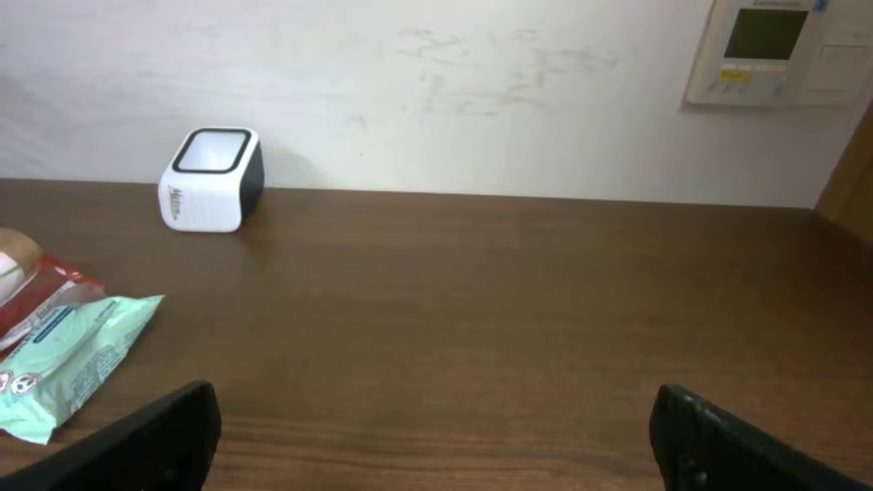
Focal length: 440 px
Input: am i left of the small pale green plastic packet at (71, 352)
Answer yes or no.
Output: No
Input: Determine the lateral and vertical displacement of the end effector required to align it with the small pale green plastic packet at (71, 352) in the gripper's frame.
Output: Move 23.3 cm left and 10.9 cm down.
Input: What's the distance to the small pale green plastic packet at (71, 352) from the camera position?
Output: That's 28.1 cm.
